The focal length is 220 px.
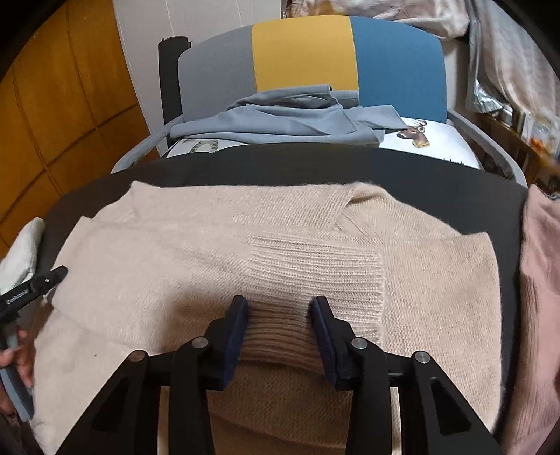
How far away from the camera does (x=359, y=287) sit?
0.12 metres

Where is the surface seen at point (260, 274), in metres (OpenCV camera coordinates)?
(-0.011, 0.016, 0.125)

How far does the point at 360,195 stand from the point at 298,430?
17.9 cm

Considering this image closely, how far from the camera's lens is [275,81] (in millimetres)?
626

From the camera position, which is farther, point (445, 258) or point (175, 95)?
point (175, 95)

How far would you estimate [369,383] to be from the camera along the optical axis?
54 millimetres

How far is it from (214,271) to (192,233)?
0.147ft

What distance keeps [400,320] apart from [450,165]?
0.943 feet

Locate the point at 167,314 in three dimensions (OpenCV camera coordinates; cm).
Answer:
(-7.1, 4.3, 12.0)

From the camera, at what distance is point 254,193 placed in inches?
7.52

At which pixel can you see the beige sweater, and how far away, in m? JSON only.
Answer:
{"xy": [210, 245], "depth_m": 0.145}

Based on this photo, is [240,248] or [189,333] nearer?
[189,333]

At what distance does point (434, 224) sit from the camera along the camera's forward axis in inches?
6.29

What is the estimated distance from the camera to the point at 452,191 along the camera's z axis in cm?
19.8

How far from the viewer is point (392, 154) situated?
265 mm

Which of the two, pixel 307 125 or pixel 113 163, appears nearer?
pixel 307 125

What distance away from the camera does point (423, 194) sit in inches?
7.87

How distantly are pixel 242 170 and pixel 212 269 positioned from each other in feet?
0.61
